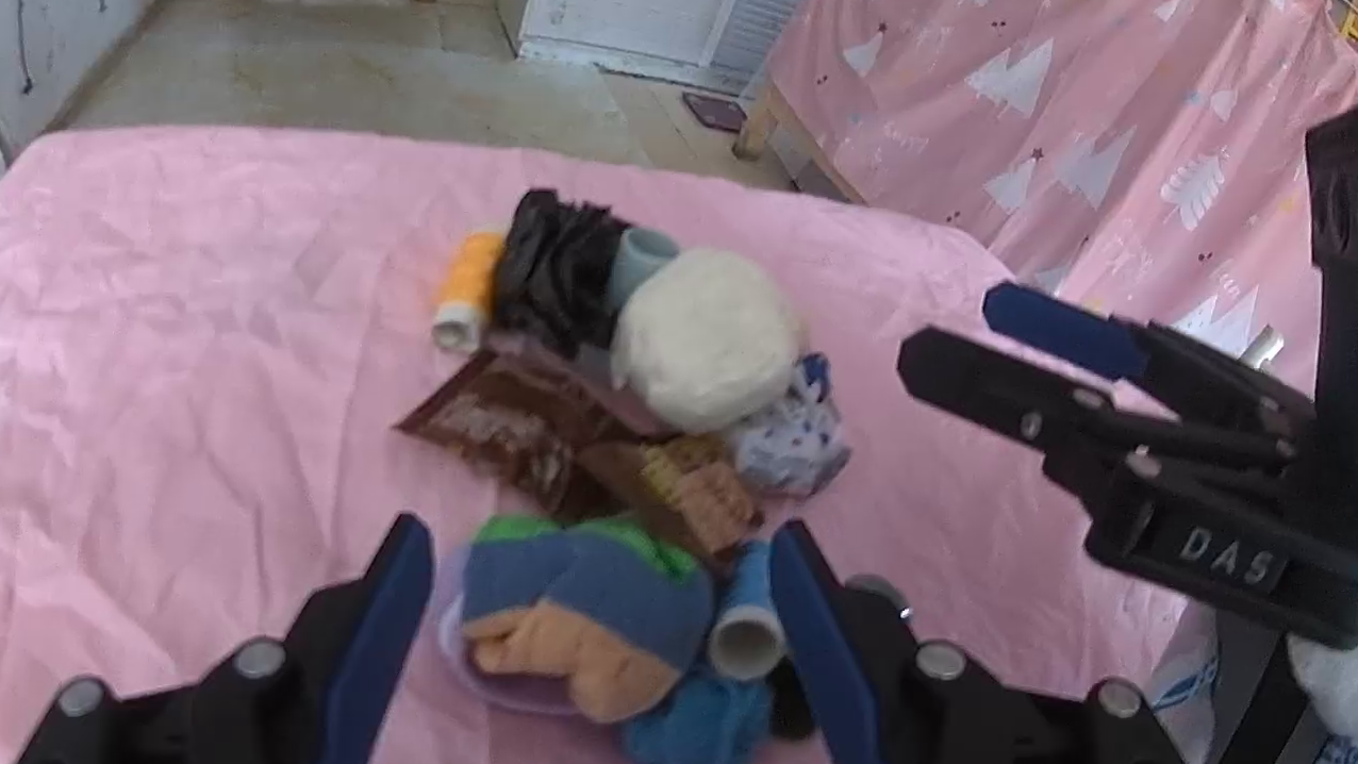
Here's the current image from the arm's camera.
Prompt: width check, the white wad vs 10 centimetres: is it wider
Yes or no?
Response: No.

